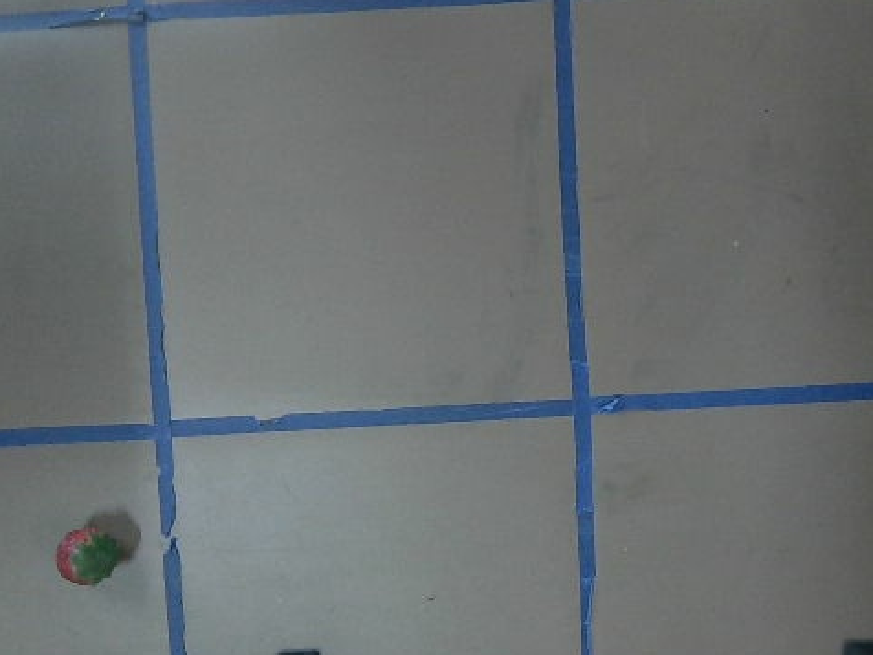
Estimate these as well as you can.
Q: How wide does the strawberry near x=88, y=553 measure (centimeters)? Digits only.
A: 3.2
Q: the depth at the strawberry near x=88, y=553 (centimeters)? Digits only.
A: 47.0
